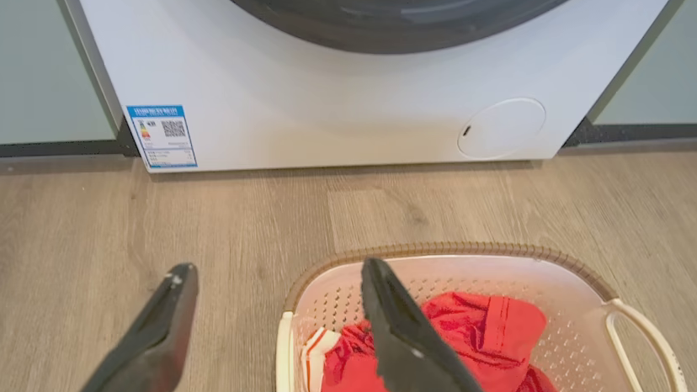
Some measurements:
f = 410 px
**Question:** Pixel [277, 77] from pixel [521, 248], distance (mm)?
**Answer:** 311

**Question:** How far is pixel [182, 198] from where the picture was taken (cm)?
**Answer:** 59

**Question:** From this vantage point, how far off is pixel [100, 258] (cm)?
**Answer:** 51

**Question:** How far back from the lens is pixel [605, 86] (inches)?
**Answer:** 23

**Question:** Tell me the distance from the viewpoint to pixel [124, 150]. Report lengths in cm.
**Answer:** 56

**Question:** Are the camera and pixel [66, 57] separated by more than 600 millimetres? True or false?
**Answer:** false

